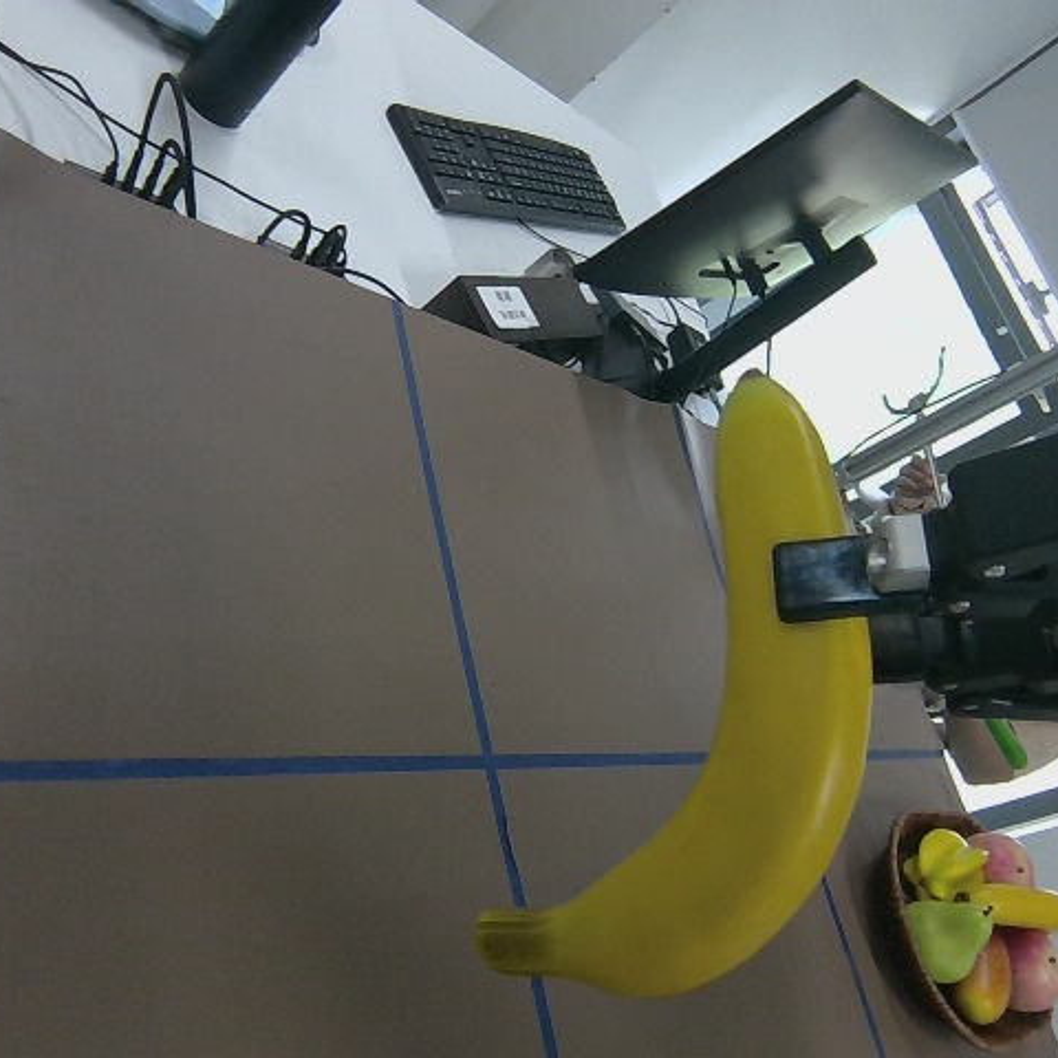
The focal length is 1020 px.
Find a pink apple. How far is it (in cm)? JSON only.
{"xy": [1039, 970], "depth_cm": 99.9}
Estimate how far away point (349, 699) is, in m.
0.639
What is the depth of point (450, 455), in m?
0.824
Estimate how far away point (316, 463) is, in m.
0.708
